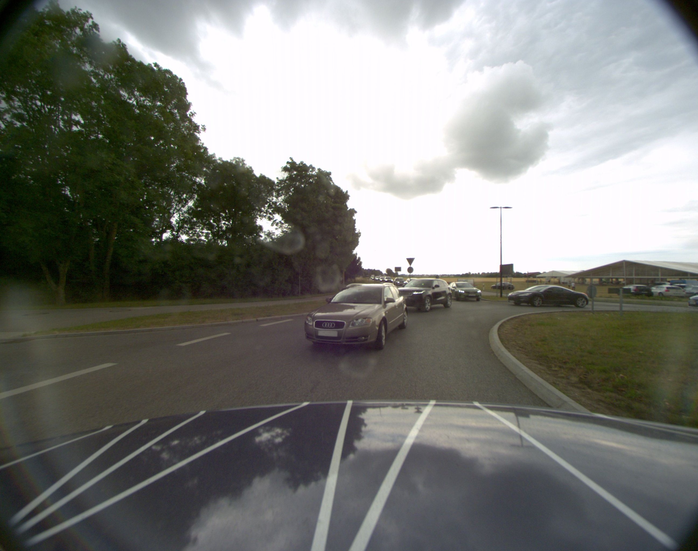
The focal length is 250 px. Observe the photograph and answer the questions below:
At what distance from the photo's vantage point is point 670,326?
6.40 meters

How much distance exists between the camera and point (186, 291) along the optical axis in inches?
671

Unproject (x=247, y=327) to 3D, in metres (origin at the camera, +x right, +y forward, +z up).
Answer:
(-3.78, 8.97, -1.80)

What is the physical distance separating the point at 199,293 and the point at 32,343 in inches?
437

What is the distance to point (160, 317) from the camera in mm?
10926

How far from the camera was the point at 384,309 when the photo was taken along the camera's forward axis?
239 inches

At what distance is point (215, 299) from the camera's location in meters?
17.6

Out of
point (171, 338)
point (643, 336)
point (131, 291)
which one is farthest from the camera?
point (131, 291)

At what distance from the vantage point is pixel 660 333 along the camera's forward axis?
5828 millimetres

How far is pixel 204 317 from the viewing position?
10853 mm

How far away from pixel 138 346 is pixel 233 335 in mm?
2269

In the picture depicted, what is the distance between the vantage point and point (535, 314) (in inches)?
478

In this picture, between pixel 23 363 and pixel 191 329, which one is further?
pixel 191 329

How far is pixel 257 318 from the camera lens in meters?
10.4

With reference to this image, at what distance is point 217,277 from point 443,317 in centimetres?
1567

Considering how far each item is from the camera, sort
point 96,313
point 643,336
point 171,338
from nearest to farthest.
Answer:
point 643,336 → point 171,338 → point 96,313

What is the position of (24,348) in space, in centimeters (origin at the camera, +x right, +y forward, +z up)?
(-863, 650, -185)

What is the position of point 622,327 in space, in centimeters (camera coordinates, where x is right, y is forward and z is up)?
(786, 708, -143)

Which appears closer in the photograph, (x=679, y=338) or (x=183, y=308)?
(x=679, y=338)

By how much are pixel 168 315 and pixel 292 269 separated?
33.9 feet

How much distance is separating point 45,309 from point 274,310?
40.0ft

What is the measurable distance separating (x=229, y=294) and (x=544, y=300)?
21.2 metres

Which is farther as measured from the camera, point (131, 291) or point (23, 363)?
point (131, 291)
